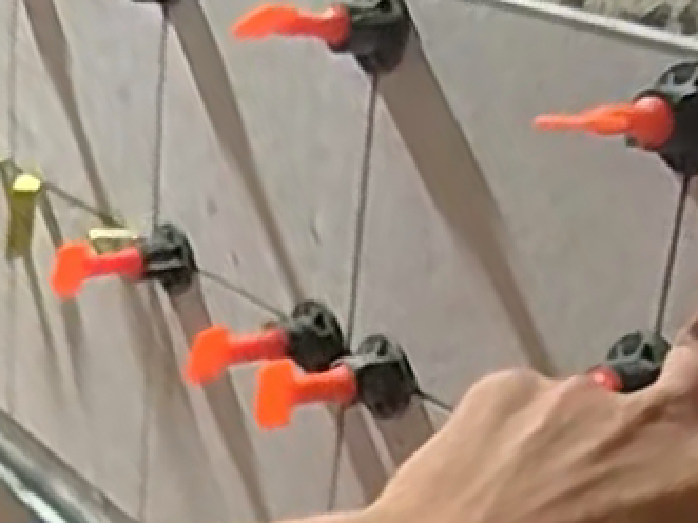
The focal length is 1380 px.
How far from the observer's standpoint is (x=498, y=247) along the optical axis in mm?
468

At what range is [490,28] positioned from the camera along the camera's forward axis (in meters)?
0.46

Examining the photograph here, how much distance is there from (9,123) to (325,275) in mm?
298

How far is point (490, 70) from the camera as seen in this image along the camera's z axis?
45.7 cm

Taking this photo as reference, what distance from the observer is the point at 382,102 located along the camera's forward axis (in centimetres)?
50.9

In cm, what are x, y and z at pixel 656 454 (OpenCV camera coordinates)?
(6.9, 4.3, 30.2)

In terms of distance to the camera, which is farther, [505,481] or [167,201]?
[167,201]

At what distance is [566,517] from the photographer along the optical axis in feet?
0.97

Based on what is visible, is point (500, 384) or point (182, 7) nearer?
point (500, 384)

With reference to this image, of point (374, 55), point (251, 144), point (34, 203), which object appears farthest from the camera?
point (34, 203)

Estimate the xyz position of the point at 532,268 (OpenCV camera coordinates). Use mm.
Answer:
(60, 2, 455)

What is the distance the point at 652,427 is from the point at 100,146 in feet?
1.45

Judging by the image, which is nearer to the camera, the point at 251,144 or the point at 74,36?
the point at 251,144

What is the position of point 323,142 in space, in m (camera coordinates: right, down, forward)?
(-0.009, -0.045, 0.536)

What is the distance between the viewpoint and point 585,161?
0.44m

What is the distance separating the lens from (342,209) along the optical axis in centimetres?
53.1

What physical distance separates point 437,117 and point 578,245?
0.256ft

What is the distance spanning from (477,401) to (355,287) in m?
0.21

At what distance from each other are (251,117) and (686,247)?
0.22 m

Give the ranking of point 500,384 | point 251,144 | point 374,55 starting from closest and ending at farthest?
point 500,384 → point 374,55 → point 251,144

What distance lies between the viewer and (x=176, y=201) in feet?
2.08

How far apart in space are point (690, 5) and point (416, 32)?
10.4cm

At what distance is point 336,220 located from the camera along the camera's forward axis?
53.6 cm
